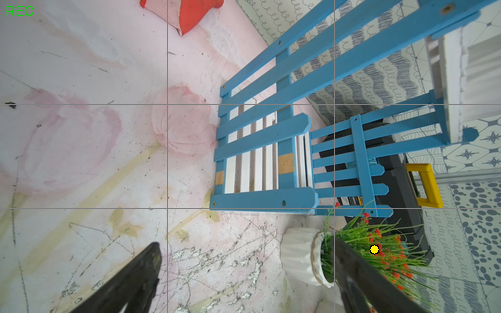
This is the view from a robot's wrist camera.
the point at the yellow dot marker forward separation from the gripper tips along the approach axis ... 11.6 centimetres.
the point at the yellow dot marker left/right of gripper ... Right.
